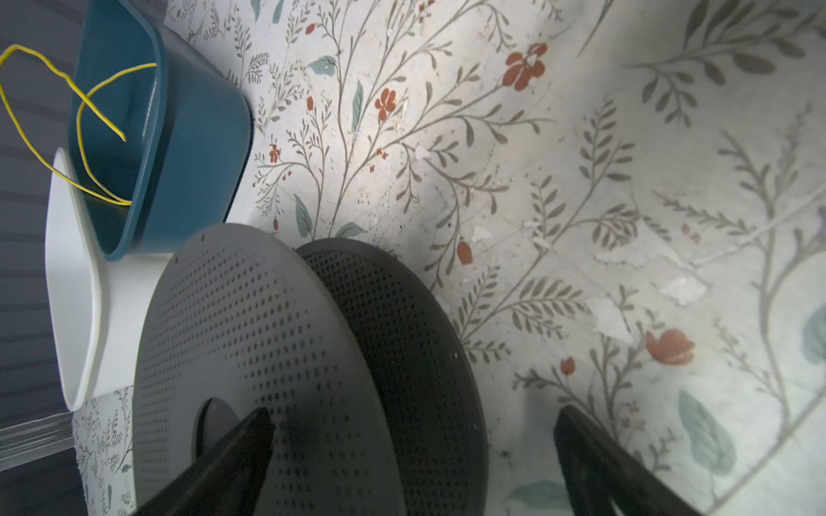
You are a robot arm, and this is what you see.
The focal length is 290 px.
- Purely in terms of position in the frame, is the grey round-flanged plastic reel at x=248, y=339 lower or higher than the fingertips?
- The grey round-flanged plastic reel at x=248, y=339 is higher in the frame.
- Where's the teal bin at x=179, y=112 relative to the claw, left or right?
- Left, judging by the image.
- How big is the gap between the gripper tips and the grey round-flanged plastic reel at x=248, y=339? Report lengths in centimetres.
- approx 7.0 cm
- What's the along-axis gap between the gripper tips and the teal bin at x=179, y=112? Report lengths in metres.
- I'd say 0.146 m.
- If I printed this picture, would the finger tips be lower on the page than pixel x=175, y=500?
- No.
